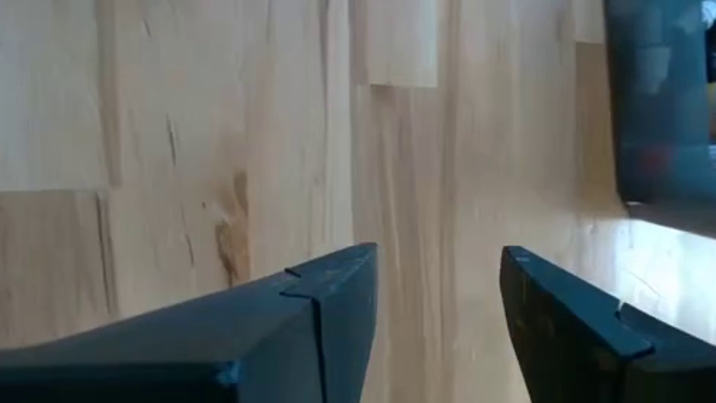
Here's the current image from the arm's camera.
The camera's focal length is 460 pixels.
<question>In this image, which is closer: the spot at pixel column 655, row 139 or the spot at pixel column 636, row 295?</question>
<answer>spot at pixel column 655, row 139</answer>
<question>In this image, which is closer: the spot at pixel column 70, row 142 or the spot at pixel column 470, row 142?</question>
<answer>spot at pixel column 70, row 142</answer>
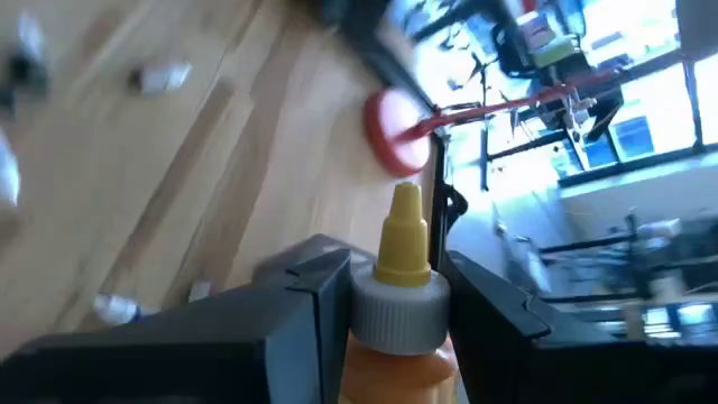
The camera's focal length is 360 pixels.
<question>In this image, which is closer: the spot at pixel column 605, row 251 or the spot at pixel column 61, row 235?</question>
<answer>spot at pixel column 61, row 235</answer>
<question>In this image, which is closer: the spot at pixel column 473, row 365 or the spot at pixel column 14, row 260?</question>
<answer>spot at pixel column 473, row 365</answer>
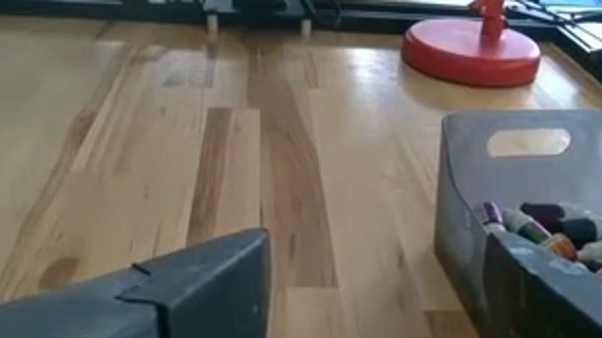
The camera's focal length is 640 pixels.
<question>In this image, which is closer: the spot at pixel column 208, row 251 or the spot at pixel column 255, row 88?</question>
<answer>spot at pixel column 208, row 251</answer>
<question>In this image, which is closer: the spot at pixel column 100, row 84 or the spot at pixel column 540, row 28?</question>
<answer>spot at pixel column 100, row 84</answer>
